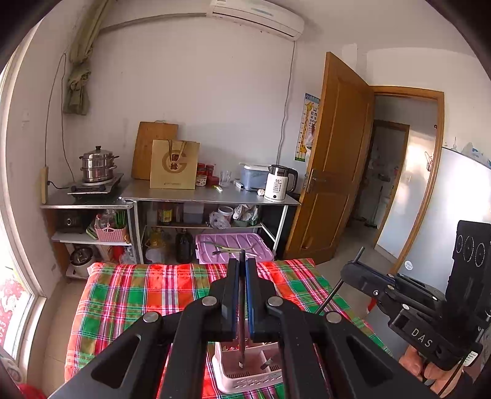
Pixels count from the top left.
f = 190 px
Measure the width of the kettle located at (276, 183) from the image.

about 21 centimeters

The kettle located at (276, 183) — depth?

about 123 centimeters

